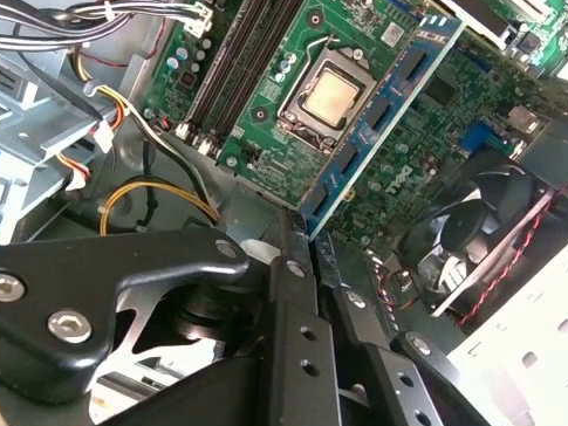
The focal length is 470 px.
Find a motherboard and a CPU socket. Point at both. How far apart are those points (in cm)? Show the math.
Motherboard: at (272, 93), depth ~ 34.2 cm
CPU socket: at (335, 87), depth ~ 33.4 cm
Gap in the image plane ~ 4.5 cm
Depth gap = 34.2 - 33.4 = 0.8 cm
Distance = sqrt(gap in the image plane**2 + depth gap**2) = sqrt(4.5**2 + 0.8**2) = 4.6 cm
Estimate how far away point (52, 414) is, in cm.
7.3
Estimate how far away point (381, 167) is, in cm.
36.7
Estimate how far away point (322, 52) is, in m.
0.32
